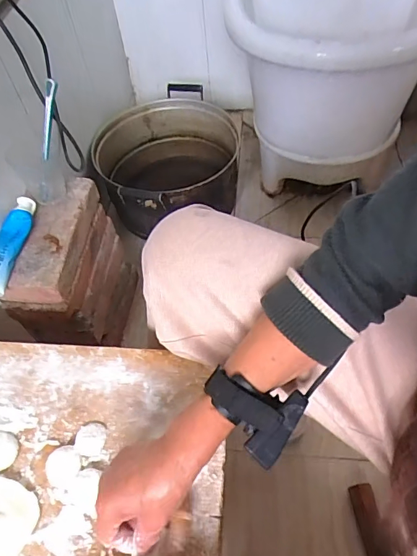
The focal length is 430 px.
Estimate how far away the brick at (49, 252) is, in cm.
70.8
